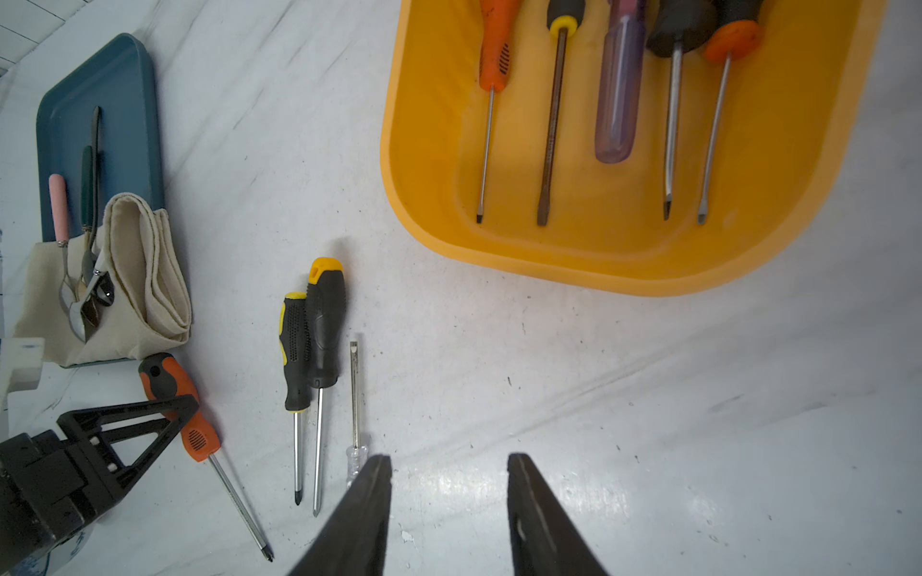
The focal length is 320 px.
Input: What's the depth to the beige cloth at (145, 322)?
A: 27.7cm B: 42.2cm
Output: A
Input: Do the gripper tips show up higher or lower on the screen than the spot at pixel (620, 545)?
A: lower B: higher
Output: B
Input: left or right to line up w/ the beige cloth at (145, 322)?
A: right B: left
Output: B
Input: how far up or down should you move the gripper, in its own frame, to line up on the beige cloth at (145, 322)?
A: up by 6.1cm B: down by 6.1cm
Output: B
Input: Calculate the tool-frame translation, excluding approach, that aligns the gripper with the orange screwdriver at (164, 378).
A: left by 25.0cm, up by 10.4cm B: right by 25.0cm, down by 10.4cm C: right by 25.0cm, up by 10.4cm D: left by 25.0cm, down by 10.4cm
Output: D
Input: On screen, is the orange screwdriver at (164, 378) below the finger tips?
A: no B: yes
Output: A
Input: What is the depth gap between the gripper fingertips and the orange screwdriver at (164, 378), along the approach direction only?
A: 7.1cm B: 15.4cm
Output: B
